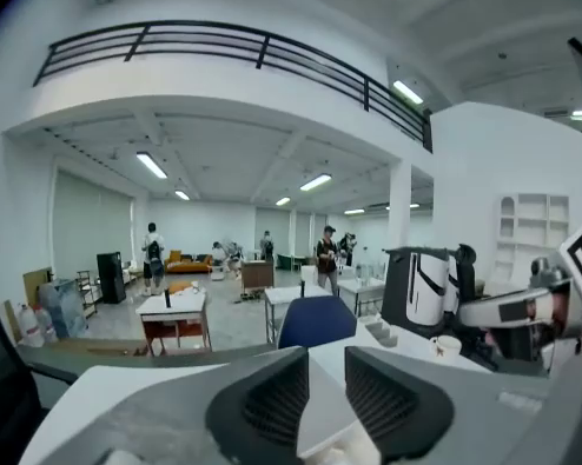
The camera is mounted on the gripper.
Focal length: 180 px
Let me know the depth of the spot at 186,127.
2.22 m
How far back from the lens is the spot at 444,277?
1.38 m
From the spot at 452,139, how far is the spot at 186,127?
4.01 m
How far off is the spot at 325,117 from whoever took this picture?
1.78 m
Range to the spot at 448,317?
1.39 m
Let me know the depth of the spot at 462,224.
1.93 m
